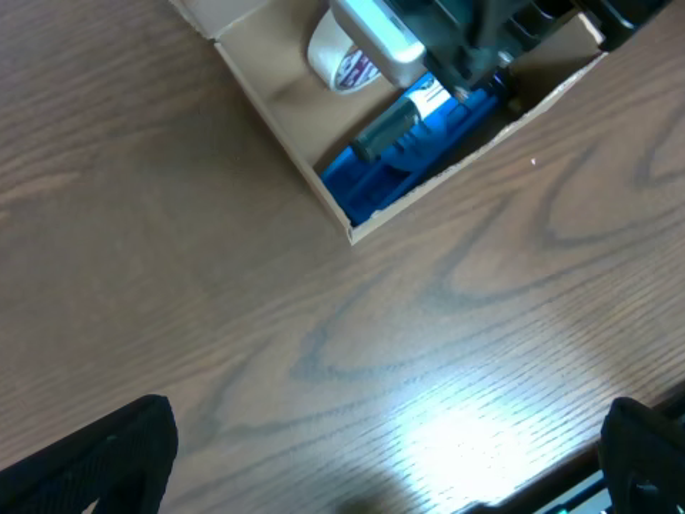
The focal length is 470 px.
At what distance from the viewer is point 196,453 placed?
35.6 cm

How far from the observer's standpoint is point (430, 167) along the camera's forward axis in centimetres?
33.6

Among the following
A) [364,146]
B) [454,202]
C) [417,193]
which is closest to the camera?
[417,193]

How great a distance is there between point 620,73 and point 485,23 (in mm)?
299

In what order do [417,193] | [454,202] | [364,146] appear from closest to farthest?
[417,193], [364,146], [454,202]

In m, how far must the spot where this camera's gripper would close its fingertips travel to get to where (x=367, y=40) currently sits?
0.115

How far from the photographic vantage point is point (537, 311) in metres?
0.349

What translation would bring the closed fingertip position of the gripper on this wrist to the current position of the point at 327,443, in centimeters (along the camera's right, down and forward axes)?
(-1.8, 10.7, 25.6)

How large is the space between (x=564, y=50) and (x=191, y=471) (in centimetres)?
39.6

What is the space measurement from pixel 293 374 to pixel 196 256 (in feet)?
0.385

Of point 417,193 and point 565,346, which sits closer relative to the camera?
point 417,193

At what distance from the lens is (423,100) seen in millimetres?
338

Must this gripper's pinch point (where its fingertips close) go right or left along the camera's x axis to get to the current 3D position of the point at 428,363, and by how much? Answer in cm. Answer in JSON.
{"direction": "right", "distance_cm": 5.9}

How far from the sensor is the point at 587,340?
345 mm

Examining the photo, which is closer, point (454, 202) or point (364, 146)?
point (364, 146)

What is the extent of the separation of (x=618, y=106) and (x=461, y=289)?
0.199 metres

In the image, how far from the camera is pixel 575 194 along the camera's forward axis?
0.354m

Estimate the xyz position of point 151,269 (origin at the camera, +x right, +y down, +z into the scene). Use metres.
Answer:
(-0.144, 0.009, 0.368)

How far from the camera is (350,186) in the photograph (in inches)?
13.56

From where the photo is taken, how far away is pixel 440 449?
1.134 feet

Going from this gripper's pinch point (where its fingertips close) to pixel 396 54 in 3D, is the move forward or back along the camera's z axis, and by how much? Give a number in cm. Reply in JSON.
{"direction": "forward", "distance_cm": 4.6}

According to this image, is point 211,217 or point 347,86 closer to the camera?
point 347,86

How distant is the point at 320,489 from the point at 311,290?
0.489ft

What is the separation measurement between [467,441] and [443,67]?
0.949 feet

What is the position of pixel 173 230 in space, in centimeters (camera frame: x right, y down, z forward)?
(-12.9, -2.0, 36.9)

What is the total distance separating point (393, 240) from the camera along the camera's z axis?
0.359 metres

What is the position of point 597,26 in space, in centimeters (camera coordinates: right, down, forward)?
(9.0, -8.1, 15.5)
